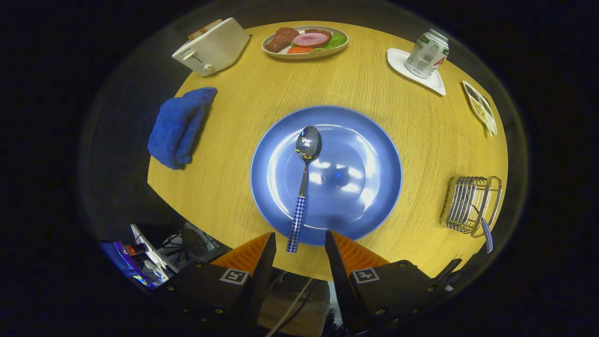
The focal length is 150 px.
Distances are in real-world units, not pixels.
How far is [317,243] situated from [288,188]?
0.319 feet

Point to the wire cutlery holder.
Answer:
(470, 206)

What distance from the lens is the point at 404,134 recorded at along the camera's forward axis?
0.196 m

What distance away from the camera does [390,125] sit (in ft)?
0.658

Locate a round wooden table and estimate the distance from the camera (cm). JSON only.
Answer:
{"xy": [234, 121], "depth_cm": 24.9}

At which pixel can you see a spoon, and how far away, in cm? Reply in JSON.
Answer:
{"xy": [303, 180], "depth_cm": 20.9}

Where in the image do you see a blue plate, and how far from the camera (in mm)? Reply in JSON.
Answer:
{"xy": [369, 154], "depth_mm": 199}

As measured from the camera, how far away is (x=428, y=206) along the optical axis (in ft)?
0.611

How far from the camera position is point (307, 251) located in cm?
21.6

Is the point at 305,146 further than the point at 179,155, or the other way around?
the point at 179,155

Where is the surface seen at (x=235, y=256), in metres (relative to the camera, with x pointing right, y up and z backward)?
(-0.051, -0.071, -0.092)

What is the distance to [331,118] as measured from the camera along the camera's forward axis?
0.663ft

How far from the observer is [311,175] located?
21.4 cm

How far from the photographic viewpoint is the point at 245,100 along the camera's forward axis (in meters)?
0.247

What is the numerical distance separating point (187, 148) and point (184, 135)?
0.106ft

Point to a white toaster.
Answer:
(213,47)

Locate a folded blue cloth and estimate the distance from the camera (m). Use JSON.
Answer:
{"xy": [180, 126], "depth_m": 0.199}

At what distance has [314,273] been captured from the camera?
21.2 centimetres

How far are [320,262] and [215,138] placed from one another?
320 mm

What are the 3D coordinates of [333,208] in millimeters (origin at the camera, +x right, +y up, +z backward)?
(43, -54, -207)

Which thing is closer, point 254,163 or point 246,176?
point 254,163

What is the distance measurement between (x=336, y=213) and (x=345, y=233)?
0.036 meters

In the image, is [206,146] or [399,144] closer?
[399,144]
